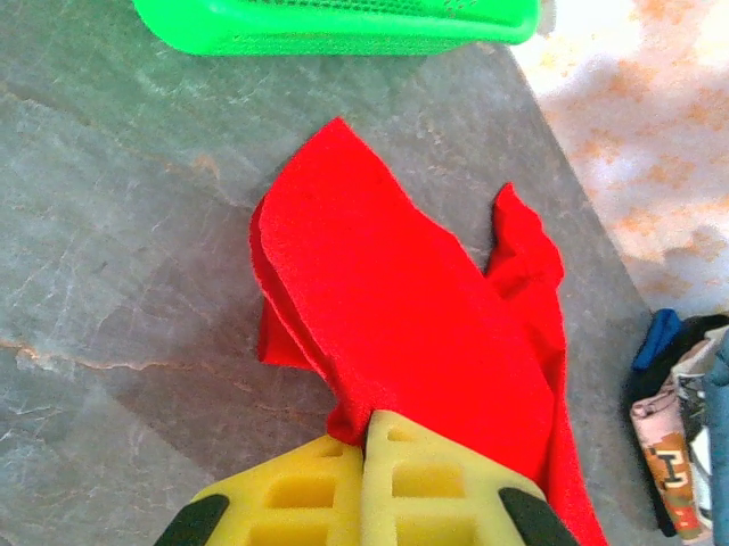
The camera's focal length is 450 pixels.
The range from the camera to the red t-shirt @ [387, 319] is 36cm.
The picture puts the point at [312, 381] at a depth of 33cm.
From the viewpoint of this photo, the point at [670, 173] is 60cm away.
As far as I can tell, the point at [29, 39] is 24cm from the camera.
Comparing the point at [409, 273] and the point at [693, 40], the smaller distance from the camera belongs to the point at [409, 273].
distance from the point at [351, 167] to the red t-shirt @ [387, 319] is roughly 13cm
